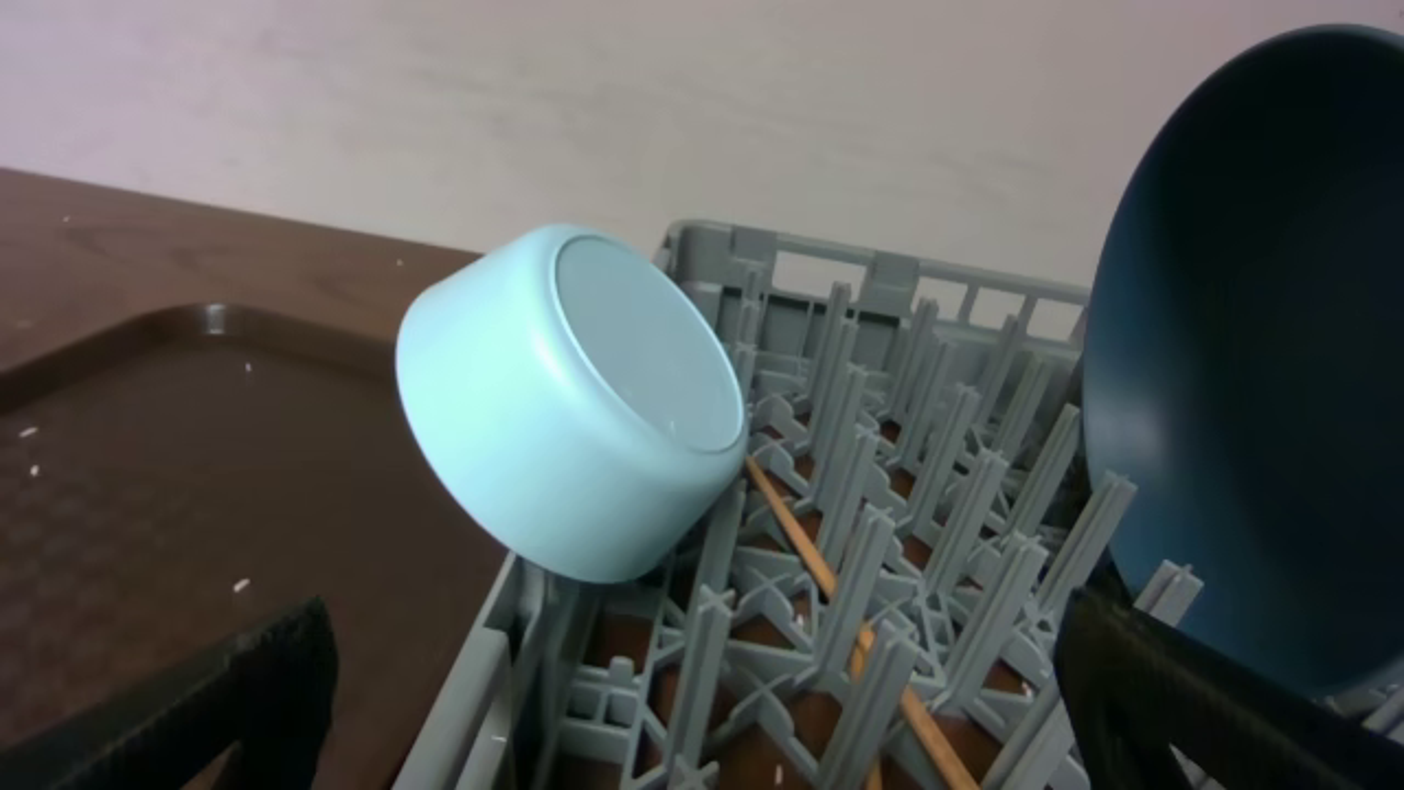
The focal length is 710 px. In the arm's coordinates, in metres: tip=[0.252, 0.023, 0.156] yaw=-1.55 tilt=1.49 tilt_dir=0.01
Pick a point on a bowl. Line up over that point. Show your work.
Bowl: pixel (573, 407)
Where the gripper would land: below the image
Offset right in the image ≈ -0.030 m
Offset up in the image ≈ 0.090 m
Image right, in the arm's axes = (cos(yaw), sin(yaw)) = (cos(-1.55), sin(-1.55)) = (0.021, -1.000)
Image up, in the arm's axes = (-sin(yaw), cos(yaw)) = (1.000, 0.021)
Move = offset right · image right + offset up · image up = -0.030 · (0.021, -1.000) + 0.090 · (1.000, 0.021) = (0.089, 0.032) m
Goal = tip + move = (0.252, 0.023) + (0.089, 0.032) = (0.341, 0.055) m
Distance to move = √(0.089² + 0.032²) = 0.095 m
Lined up to begin with (within 0.02 m)? 0.095 ≥ 0.02, so no
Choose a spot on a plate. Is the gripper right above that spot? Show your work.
Plate: pixel (1275, 352)
Where the gripper would land: below the image
Offset right in the image ≈ 0.213 m
Offset up in the image ≈ 0.168 m
Image right, in the arm's axes = (cos(yaw), sin(yaw)) = (cos(-1.55), sin(-1.55)) = (0.021, -1.000)
Image up, in the arm's axes = (-sin(yaw), cos(yaw)) = (1.000, 0.021)
Move = offset right · image right + offset up · image up = 0.213 · (0.021, -1.000) + 0.168 · (1.000, 0.021) = (0.172, -0.209) m
Goal = tip + move = (0.252, 0.023) + (0.172, -0.209) = (0.424, -0.186) m
Distance to move = √(0.172² + (-0.209)²) = 0.271 m
Lined up (within 0.02 m)? 0.271 ≥ 0.02, so no
